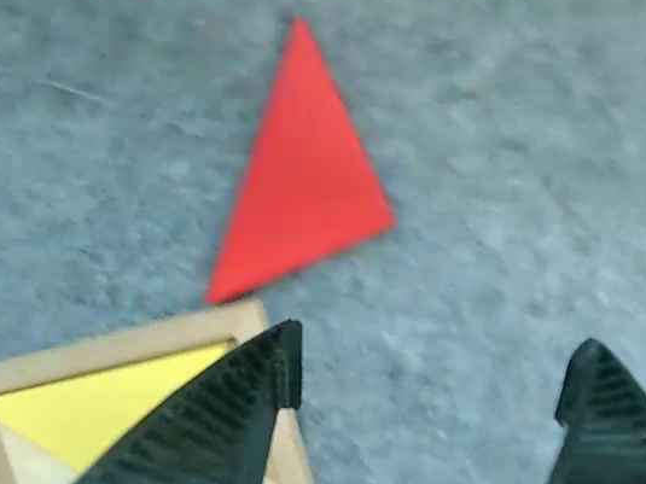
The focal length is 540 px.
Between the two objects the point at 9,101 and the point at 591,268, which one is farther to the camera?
the point at 9,101

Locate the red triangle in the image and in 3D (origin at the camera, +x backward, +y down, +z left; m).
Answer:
[303,175], at (-0.176, -0.022, 0.006)

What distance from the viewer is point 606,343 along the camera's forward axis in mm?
170

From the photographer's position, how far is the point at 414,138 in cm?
17.1

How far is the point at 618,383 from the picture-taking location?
0.097 meters

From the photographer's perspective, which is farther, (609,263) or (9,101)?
(9,101)

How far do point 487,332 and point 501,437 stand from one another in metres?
0.035

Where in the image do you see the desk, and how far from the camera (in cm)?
(539, 89), 16.4 cm

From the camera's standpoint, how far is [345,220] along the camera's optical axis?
0.577ft

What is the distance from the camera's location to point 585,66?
161mm

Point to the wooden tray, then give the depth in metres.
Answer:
[117,349], 0.186 metres

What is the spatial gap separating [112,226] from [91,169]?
20 mm

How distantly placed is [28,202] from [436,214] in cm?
13.9

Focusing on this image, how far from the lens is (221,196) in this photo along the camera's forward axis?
0.595ft

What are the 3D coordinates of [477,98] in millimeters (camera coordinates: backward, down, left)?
(-167, -44, -48)

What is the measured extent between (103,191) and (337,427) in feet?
0.371

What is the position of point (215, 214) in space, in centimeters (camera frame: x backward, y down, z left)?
(-18.2, -0.9, 3.6)

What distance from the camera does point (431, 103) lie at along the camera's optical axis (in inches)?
6.65

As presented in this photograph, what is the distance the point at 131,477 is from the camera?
0.081 metres
